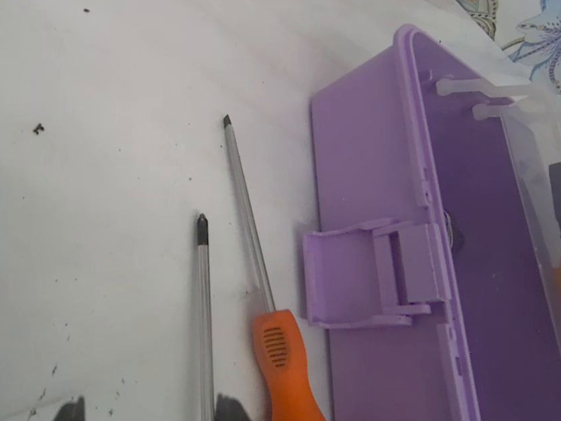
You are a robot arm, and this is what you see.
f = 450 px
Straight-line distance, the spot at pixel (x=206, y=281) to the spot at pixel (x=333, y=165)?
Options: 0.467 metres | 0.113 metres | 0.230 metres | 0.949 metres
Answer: 0.113 metres
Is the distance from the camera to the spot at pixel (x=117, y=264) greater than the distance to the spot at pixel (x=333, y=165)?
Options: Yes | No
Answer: No
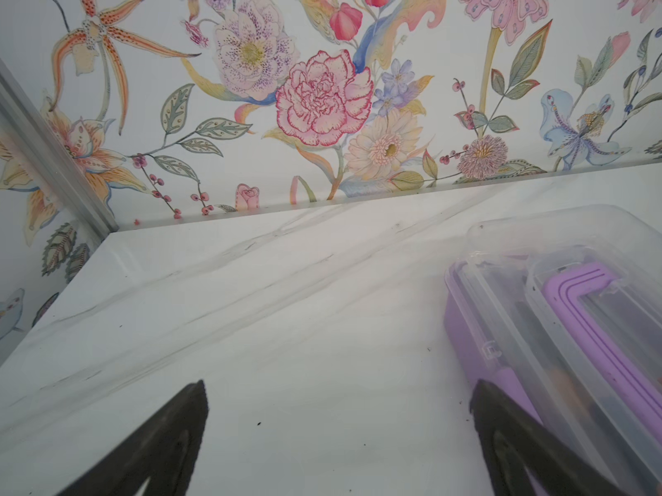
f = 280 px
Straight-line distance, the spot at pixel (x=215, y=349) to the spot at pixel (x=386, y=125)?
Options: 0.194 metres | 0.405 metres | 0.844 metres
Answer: 0.405 metres
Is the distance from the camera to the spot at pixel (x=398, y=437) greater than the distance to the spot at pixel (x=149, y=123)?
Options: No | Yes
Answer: No
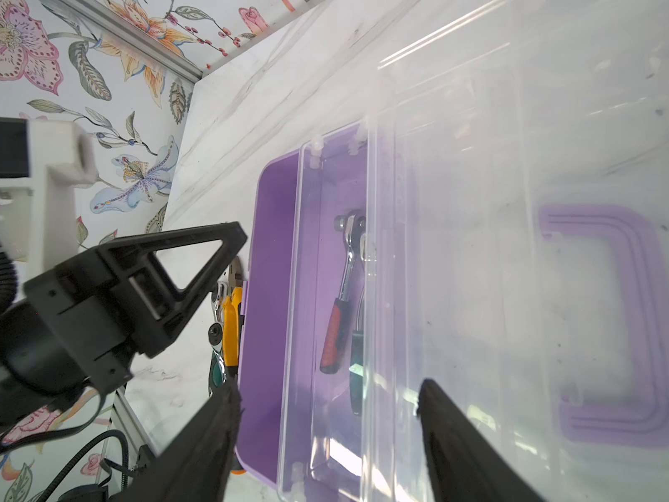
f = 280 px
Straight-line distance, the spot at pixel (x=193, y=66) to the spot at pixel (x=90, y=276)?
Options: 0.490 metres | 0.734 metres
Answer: 0.734 metres
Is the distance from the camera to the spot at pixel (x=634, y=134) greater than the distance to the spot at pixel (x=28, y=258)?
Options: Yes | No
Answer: Yes
